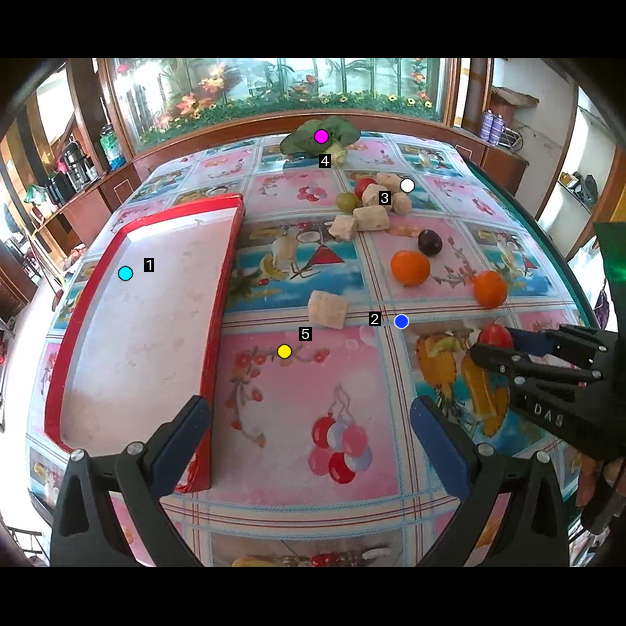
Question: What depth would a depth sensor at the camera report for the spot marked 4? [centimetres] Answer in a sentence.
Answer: The z-distance from the camera to the spot marked 4 is 30.9 centimetres.

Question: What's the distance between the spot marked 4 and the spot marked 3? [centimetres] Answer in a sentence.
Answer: Between the spot marked 4 and the spot marked 3, the distance is 16.4 centimetres.

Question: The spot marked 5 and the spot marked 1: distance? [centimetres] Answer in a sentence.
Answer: The spot marked 5 and the spot marked 1 sit about 23.5 centimetres from each other.

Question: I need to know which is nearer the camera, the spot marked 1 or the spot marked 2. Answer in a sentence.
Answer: Checking the spot marked 1 against the spot marked 2, the one with less depth is the spot marked 2.

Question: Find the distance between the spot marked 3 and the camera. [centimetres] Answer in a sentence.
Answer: The camera sees the spot marked 3 at a depth of 30.5 centimetres.

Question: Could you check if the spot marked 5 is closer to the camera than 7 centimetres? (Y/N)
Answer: N

